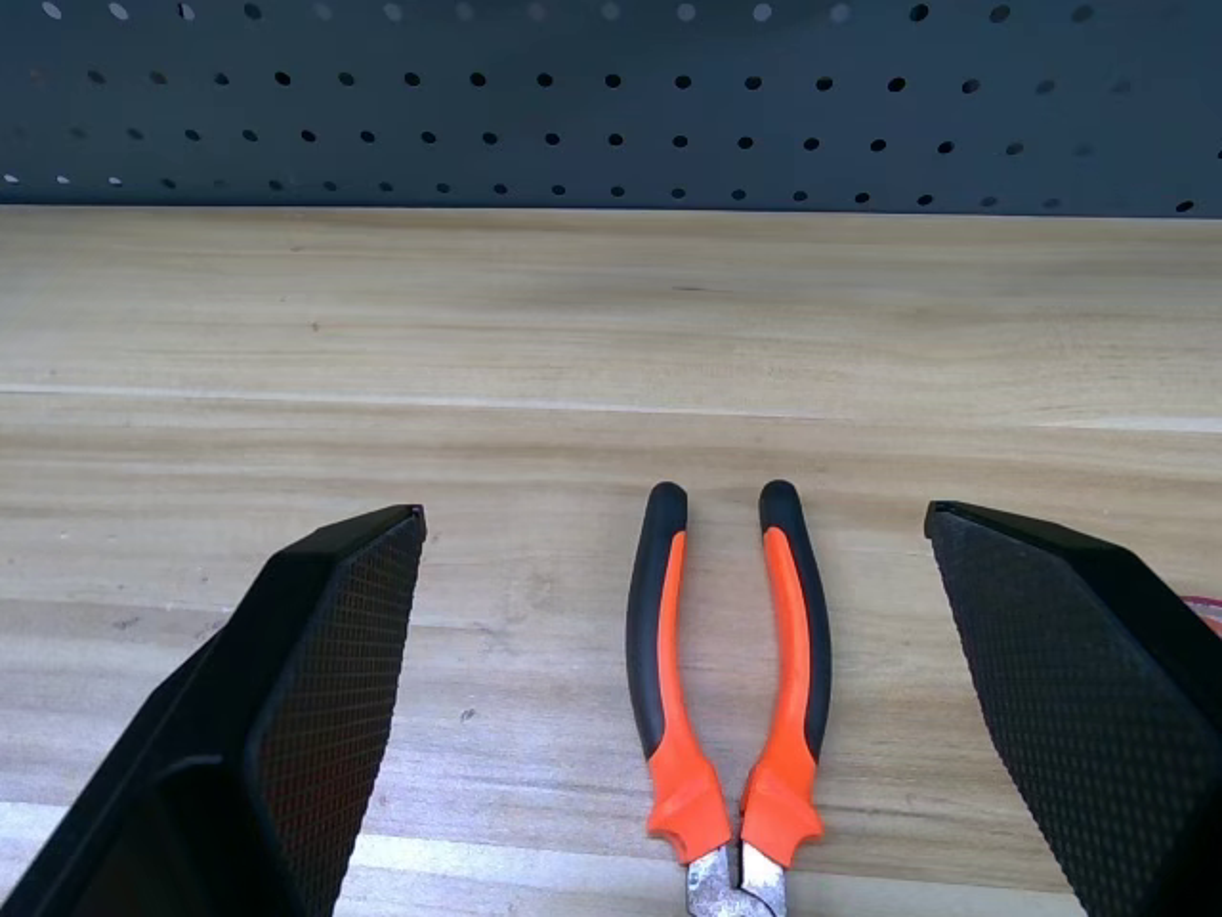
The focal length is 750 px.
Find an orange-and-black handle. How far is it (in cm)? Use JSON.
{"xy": [690, 810], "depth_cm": 17.3}
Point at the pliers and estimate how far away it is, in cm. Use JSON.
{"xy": [783, 820], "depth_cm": 17.1}
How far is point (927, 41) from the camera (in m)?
0.269
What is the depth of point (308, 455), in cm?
25.5
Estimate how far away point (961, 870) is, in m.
0.176
